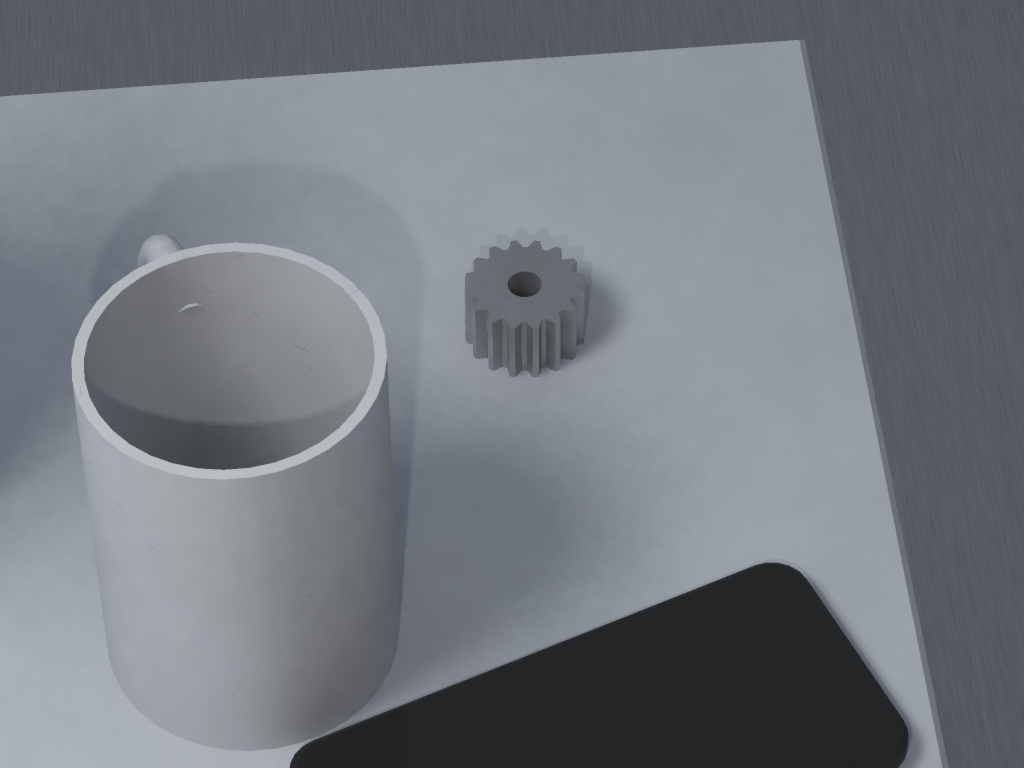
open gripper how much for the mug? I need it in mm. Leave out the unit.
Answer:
76
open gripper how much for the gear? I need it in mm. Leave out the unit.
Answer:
33
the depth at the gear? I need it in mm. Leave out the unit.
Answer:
1157
